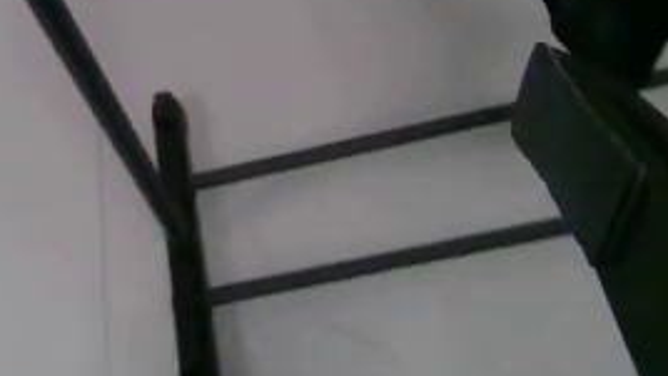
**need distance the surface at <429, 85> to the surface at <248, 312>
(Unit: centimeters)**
The distance is about 33.7 cm.

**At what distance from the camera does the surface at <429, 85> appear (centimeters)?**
About 96.7 cm.

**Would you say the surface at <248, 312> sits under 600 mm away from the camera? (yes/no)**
No.

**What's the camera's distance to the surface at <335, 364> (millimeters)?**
About 817 mm from the camera.

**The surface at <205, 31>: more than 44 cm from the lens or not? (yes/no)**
Yes.

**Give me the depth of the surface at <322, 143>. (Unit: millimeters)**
Around 937 mm.

